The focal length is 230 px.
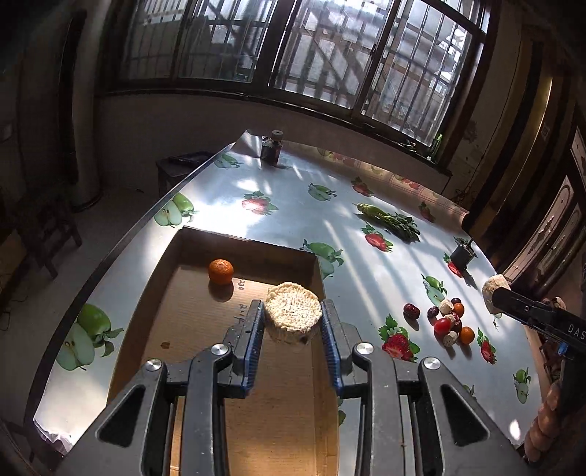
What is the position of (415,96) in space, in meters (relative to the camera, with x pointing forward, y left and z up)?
(1.047, -0.794, 0.971)

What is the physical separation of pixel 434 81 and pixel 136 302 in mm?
1768

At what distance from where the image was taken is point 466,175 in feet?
3.950

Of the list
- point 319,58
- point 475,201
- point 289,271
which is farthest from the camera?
point 475,201

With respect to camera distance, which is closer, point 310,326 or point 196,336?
point 310,326

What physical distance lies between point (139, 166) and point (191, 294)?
1658mm

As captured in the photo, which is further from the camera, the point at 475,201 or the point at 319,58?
the point at 475,201

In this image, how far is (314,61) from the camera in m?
1.027

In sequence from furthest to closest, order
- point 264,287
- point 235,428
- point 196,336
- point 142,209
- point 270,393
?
point 142,209 > point 264,287 > point 196,336 > point 270,393 > point 235,428

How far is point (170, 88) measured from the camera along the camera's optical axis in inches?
42.09

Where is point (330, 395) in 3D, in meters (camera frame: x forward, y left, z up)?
(0.187, -0.038, -0.149)

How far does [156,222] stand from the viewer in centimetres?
30.4

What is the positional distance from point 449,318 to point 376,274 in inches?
6.49

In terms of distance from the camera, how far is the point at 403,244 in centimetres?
49.7

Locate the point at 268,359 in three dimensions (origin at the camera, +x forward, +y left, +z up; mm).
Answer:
(228, 27, -125)

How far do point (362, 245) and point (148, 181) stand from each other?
5.537 ft

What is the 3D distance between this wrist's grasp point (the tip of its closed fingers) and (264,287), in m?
0.177

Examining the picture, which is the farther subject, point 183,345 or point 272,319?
point 183,345

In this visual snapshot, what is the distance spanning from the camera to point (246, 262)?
1.062ft

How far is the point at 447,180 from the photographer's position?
1.265 metres

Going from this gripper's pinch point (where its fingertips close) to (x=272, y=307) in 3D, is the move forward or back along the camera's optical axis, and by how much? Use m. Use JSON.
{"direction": "back", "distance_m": 0.021}

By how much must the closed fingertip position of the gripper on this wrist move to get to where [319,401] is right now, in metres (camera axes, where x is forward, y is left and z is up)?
(0.066, -0.029, -0.129)

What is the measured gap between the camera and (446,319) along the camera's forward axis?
30.9 cm

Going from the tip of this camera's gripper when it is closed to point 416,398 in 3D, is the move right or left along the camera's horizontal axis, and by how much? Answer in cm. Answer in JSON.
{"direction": "right", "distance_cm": 4.6}

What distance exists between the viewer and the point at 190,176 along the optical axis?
44.0 cm

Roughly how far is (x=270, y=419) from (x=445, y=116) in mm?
1730

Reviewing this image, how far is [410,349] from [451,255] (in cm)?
41.2
